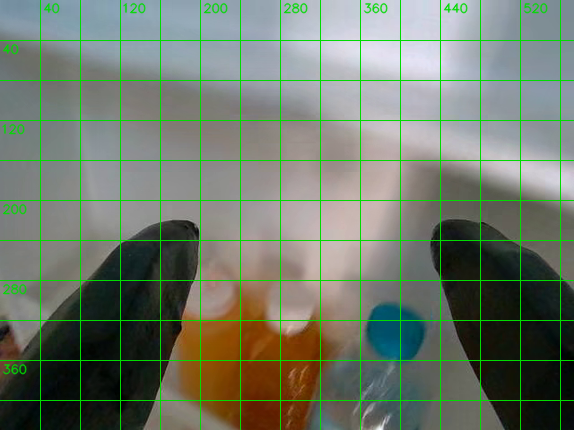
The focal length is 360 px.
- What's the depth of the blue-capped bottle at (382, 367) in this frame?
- 173 mm
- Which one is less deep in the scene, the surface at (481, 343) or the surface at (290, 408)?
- the surface at (481, 343)
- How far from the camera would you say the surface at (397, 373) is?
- 167 mm
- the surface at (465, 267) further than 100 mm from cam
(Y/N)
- N
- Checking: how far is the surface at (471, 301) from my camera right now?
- 80 mm
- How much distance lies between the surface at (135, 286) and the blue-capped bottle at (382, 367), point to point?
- 145 mm
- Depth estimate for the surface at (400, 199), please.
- 185 mm
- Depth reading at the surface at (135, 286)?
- 64 mm
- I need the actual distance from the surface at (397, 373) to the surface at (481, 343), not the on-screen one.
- 103 mm
